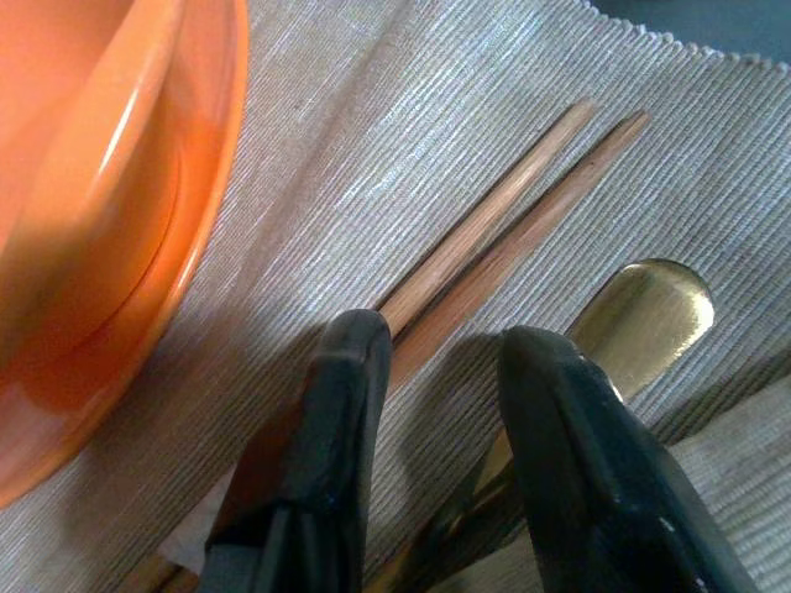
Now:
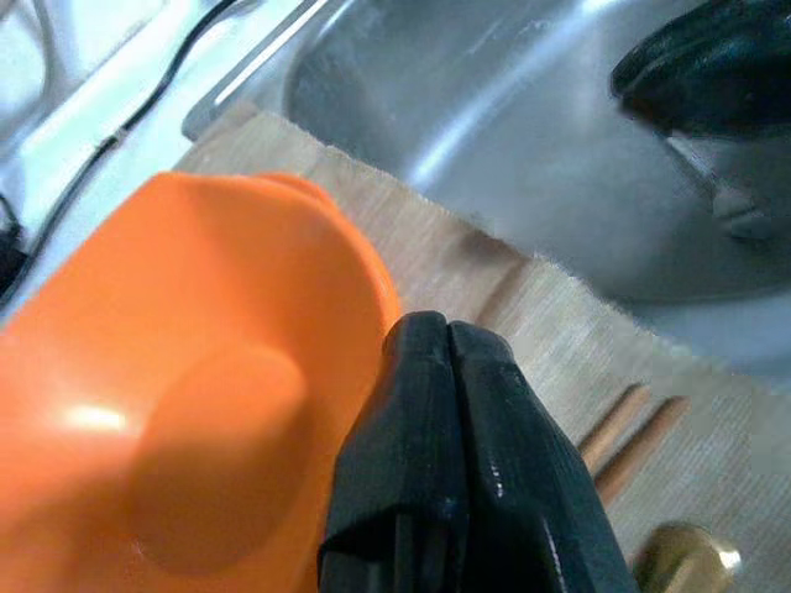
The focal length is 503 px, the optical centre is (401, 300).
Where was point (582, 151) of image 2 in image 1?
out of view
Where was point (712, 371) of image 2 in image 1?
[702, 60]
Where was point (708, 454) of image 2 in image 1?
[682, 164]
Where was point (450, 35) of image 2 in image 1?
out of view
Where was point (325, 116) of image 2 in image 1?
out of view
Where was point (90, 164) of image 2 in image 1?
out of view
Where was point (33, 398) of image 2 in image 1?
out of view
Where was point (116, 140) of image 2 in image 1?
out of view
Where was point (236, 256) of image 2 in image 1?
out of view
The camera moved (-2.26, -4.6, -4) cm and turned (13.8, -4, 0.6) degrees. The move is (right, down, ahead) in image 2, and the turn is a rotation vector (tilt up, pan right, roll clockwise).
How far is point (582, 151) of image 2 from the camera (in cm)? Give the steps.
In image 1: out of view, so can't triangulate
Depth by eye ≈ 44.8 cm
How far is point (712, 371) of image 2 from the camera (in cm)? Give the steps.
In image 1: (702, 60)
Lens distortion: small
Without the rotation = (702, 60) rotated by (-13.8, 4, -0.6) degrees = (723, 186)
Disparity in y = 186 − 371 = -185 px
Pixels from centre = 186 − 300 = -114 px
Depth = (focal length × move down − pixels from centre × move ahead) / disparity = (503 × (-4.6) − (-114) × (-4)) / (-185) = (-2313.8 − 456) / (-185) = -2769.8 / (-185) = 15.0 cm
